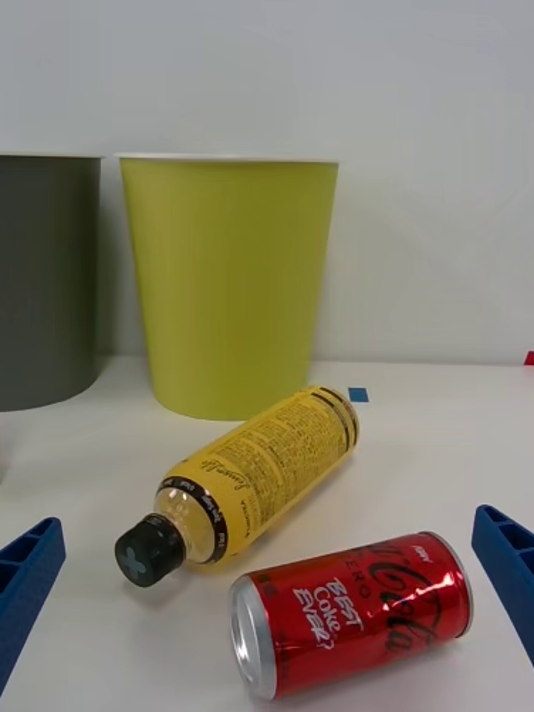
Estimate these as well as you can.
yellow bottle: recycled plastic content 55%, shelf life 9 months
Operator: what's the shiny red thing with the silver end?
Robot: It's a Coca-Cola Zero can lying on its side.
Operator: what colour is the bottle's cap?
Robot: black
Operator: what is distance of the gray bin at 9,280 to the camera
I need it in cm.
Robot: 47.9cm
Operator: Which would the camera see as farther away: point 315,573 or the light green bin at 229,286?
Robot: the light green bin at 229,286
Operator: Tell me whether the red can at 352,613 is closer to the camera than the yellow bottle at 254,475. Yes or no?
Robot: yes
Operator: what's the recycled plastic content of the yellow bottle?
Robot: The yellow bottle's recycled plastic content is 55%.
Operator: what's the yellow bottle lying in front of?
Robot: It's lying in front of the lime green bin.
